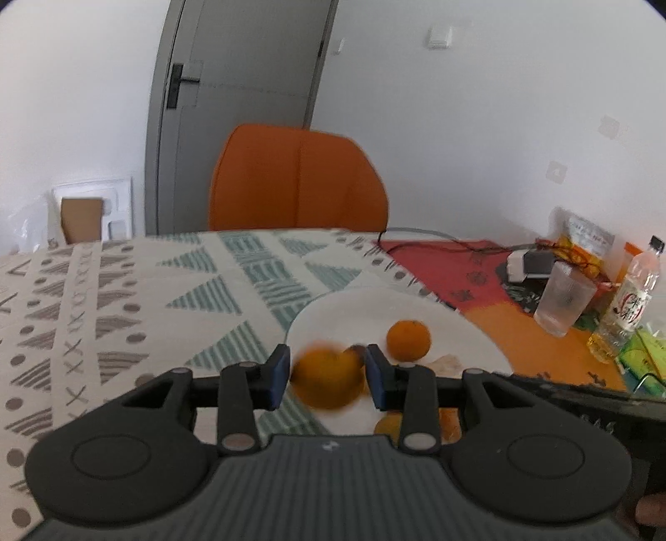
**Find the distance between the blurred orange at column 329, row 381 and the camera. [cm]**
Depth: 12.8 centimetres.

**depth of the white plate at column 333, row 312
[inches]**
Depth: 11.2 inches.

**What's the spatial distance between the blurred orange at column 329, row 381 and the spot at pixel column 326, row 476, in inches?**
The distance is about 3.1 inches.

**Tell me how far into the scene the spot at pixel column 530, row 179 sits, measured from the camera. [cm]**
It's about 67.4 centimetres away.

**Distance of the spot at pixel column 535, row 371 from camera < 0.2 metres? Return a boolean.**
False

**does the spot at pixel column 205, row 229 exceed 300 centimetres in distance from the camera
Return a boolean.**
False

